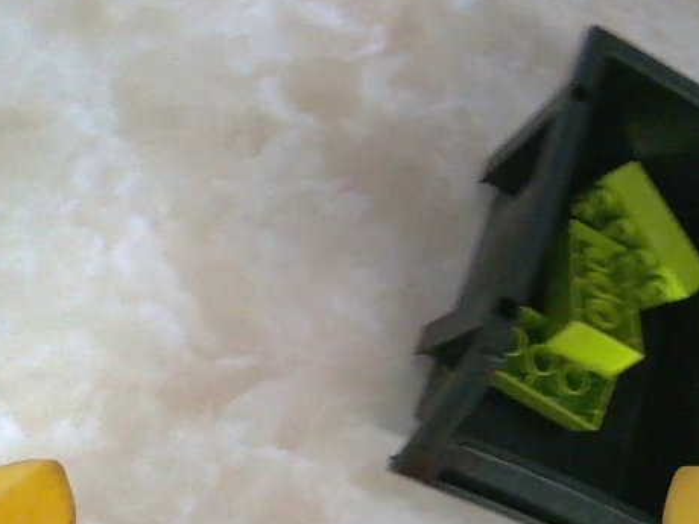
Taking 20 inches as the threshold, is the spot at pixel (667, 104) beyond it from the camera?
Nope

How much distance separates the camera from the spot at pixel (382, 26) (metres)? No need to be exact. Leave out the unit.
0.31

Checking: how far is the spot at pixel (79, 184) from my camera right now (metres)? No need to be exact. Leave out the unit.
0.25

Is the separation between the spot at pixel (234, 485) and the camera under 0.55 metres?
Yep

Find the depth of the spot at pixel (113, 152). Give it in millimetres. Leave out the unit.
256

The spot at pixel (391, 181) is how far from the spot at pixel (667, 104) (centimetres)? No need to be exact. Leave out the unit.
12

